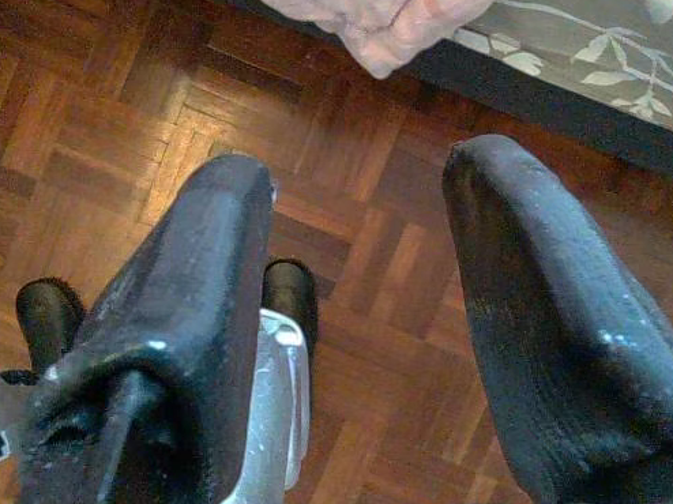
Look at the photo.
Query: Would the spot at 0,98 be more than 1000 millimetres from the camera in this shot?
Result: no
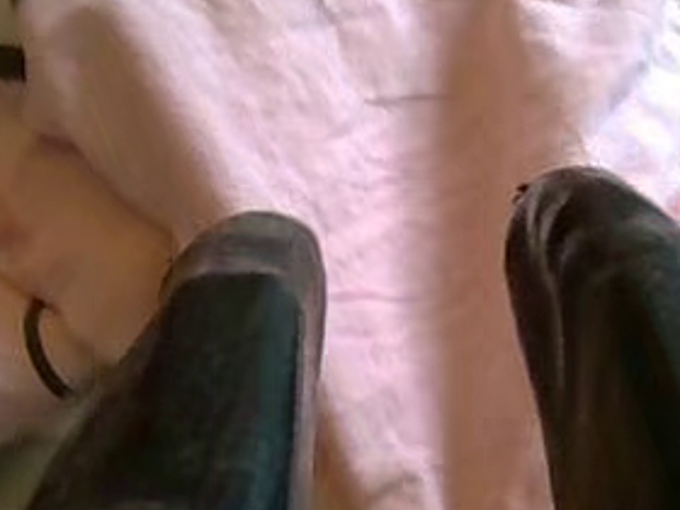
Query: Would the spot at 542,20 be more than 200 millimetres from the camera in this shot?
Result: yes
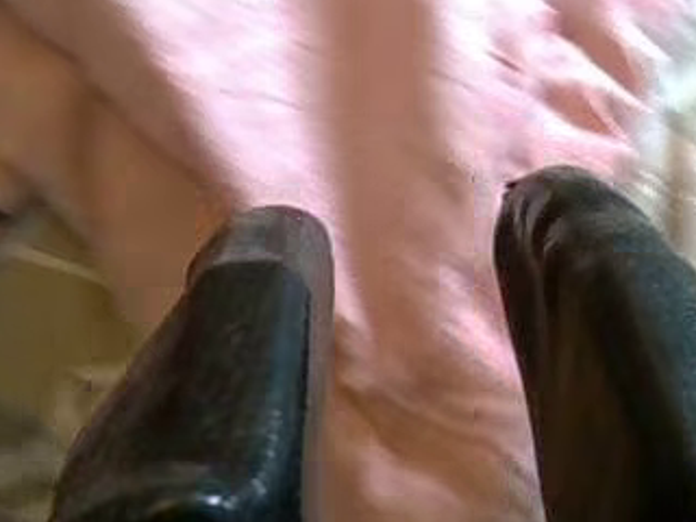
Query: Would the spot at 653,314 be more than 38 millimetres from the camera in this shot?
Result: yes
